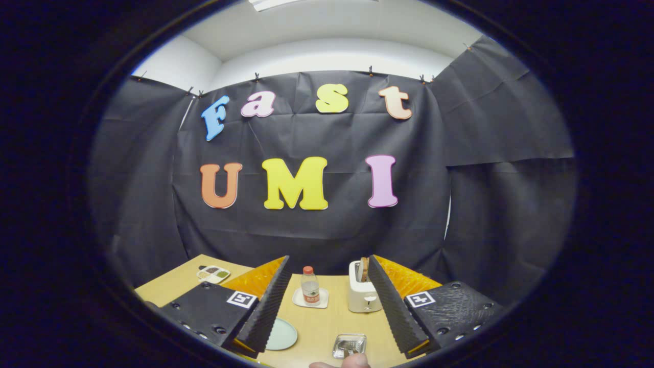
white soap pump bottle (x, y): not visible
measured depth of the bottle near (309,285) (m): 0.423
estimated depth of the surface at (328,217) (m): 0.819
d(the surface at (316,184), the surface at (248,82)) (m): 1.037
